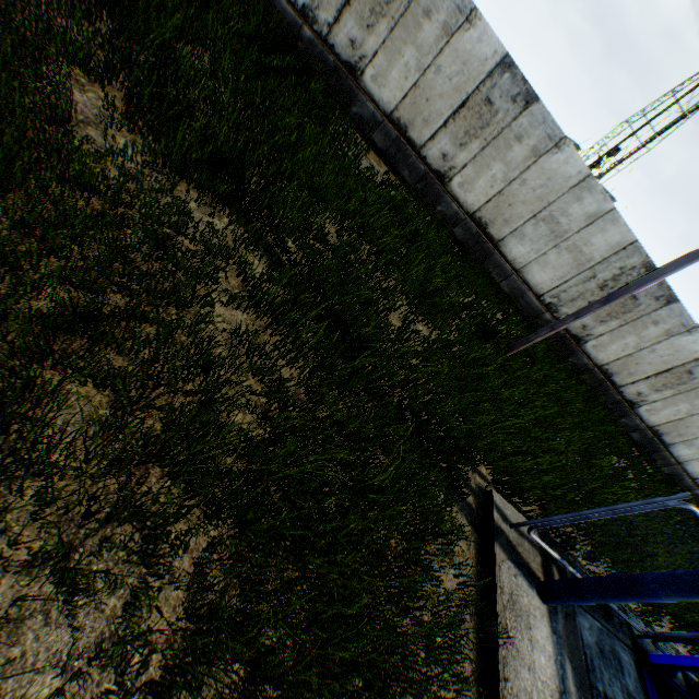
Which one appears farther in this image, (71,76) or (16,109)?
(71,76)

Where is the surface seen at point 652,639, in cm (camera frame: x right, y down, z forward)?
(539, 516, 621)

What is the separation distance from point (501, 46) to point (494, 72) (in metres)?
0.49

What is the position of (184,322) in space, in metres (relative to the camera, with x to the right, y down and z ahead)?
(-1.58, -0.26, 3.34)

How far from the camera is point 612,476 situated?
953 cm

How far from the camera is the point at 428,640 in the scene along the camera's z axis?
3514mm

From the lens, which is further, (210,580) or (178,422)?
(178,422)

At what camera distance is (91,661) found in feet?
6.60

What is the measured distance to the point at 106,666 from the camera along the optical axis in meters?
2.11

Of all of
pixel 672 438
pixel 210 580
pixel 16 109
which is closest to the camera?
pixel 210 580

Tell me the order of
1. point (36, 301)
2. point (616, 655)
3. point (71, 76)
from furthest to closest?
1. point (616, 655)
2. point (71, 76)
3. point (36, 301)

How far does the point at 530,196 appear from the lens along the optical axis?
32.9 feet

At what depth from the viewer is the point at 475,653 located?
398 cm

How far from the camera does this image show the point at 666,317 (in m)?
11.0

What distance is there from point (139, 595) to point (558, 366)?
12154 millimetres

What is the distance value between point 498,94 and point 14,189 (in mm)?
10248

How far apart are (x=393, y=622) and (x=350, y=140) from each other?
30.5 feet

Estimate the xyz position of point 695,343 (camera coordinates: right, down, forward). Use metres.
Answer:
(11.08, -0.19, 11.20)

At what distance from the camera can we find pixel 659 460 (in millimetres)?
14328

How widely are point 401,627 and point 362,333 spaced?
348 centimetres

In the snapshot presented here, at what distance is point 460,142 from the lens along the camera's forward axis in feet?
31.9

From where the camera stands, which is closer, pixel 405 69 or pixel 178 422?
pixel 178 422

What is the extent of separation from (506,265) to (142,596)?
469 inches
